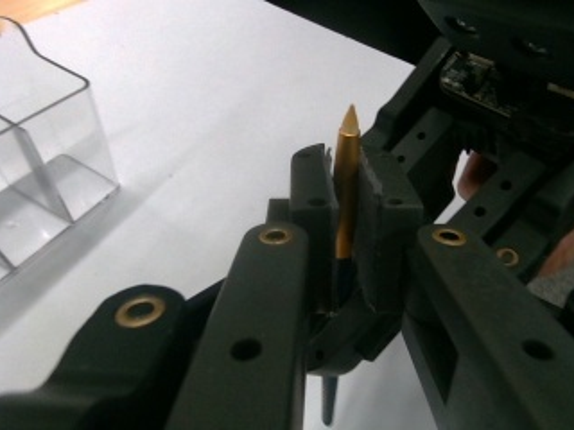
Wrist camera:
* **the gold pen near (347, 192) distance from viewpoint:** 4.3 inches
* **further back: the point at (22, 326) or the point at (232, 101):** the point at (232, 101)
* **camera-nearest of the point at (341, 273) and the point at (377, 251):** the point at (377, 251)
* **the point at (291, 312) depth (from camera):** 2.4 inches
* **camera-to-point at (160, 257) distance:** 10.2 inches
